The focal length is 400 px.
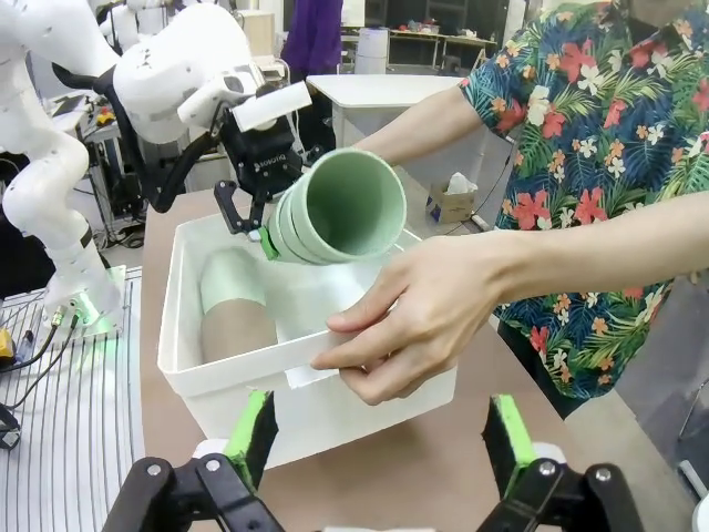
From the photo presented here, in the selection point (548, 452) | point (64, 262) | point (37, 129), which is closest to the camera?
point (548, 452)

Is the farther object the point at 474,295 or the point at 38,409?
the point at 38,409

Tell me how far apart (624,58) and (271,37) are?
2073mm

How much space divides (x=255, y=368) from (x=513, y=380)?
0.460m

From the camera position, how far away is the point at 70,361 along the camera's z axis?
0.709 m

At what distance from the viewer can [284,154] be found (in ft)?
1.397

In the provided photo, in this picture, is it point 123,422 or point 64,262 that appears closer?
point 123,422

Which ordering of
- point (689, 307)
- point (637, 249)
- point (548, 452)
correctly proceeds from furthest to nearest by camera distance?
point (689, 307)
point (637, 249)
point (548, 452)

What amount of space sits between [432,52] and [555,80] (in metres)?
6.385

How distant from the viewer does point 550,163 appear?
529 millimetres

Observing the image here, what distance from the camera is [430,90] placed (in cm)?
194.8

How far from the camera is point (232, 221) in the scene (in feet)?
1.369

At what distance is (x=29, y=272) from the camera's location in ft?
4.933

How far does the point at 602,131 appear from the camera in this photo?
433 mm

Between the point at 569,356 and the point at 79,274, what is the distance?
1.008 metres

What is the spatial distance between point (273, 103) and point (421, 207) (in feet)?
8.049

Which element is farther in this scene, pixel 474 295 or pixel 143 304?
pixel 143 304

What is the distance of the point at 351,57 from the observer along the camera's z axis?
4.901 meters

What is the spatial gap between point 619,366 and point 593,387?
2.56 inches

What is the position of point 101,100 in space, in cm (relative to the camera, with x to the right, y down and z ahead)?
(-176.3, -123.7, 215.0)

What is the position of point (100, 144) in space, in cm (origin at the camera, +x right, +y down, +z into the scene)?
(-158.0, -83.0, 199.5)

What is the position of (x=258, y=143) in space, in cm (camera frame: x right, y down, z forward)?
(-10.4, -14.6, 40.1)

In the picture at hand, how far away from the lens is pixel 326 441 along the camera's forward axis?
0.369 meters
